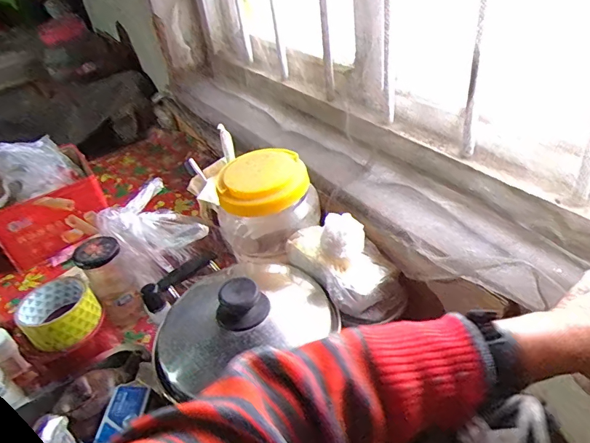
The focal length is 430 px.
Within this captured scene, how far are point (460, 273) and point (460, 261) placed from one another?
0.53 inches

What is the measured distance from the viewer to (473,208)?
51.4cm

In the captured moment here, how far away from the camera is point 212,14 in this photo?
41.34 inches

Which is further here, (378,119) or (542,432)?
(378,119)

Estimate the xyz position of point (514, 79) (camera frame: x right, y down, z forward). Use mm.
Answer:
(251, -162, 483)

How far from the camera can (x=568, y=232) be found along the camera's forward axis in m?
0.416

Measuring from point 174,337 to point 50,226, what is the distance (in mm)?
451

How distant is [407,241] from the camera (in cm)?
49.9

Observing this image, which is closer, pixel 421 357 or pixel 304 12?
pixel 421 357

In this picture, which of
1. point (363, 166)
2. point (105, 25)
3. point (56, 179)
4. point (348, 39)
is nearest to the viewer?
point (363, 166)

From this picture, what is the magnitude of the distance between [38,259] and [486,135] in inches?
32.61

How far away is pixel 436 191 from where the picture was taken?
0.547 metres

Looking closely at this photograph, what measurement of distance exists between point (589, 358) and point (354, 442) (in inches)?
6.57

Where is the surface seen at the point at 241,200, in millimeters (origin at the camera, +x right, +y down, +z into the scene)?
(-68, -27, 554)

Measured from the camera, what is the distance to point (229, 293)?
1.542ft

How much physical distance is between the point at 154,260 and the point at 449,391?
514 millimetres

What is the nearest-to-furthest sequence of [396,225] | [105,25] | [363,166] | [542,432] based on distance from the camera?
[542,432] < [396,225] < [363,166] < [105,25]

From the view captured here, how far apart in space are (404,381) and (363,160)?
0.405 m

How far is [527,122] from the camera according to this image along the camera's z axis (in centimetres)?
50.9

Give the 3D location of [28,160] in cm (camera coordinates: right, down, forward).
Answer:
(-50.5, -11.6, 85.0)

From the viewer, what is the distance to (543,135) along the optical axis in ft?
1.659

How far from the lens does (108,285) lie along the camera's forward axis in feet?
2.358

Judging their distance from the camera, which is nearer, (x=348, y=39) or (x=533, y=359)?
(x=533, y=359)
